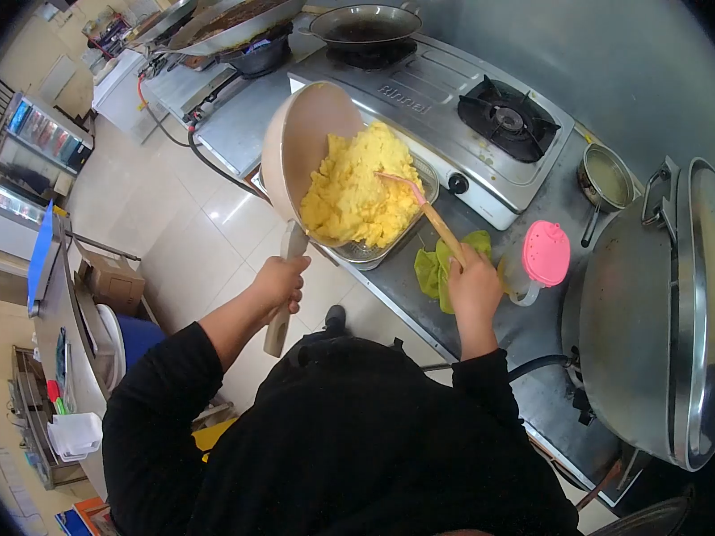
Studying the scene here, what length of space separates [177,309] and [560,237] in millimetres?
1859

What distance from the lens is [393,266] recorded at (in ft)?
1.880

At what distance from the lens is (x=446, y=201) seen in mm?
575

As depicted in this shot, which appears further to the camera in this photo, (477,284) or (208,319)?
(477,284)

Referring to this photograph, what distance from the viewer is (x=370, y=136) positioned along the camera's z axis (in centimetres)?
51.7

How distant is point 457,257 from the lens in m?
0.422

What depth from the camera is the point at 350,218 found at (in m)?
0.499

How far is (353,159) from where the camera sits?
1.685 ft

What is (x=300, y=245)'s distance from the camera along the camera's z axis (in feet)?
1.322

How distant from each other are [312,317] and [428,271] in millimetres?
1041

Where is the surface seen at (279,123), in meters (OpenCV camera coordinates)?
(-0.108, -0.200, 0.333)

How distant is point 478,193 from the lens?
1.656ft

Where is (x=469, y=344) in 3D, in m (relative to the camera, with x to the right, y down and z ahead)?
(0.160, 0.108, 0.359)

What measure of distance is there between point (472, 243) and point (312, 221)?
1.025ft

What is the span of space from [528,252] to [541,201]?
0.954ft

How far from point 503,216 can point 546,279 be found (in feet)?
0.601

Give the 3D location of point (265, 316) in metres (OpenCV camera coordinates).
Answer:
(-0.113, 0.059, 0.319)

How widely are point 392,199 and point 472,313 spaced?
0.295 m

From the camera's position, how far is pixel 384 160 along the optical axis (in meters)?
0.514
